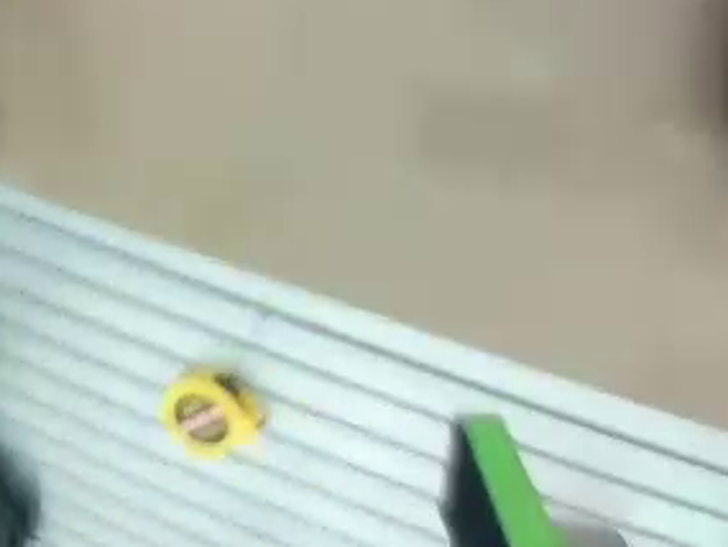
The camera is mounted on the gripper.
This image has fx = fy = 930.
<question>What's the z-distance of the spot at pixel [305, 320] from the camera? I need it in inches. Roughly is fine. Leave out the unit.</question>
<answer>22</answer>
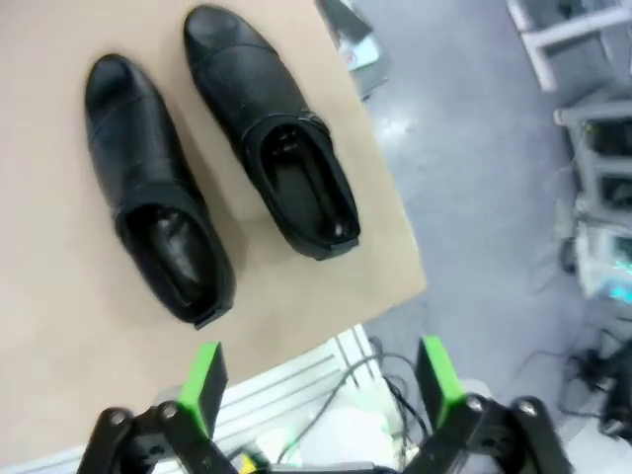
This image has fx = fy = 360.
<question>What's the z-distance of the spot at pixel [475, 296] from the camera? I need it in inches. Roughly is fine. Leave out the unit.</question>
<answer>60</answer>
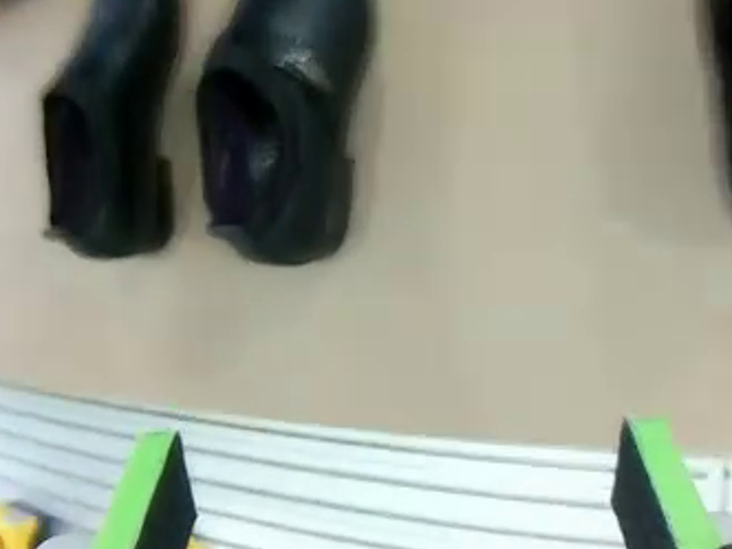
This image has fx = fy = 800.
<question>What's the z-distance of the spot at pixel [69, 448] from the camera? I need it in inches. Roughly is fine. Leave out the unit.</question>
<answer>33</answer>
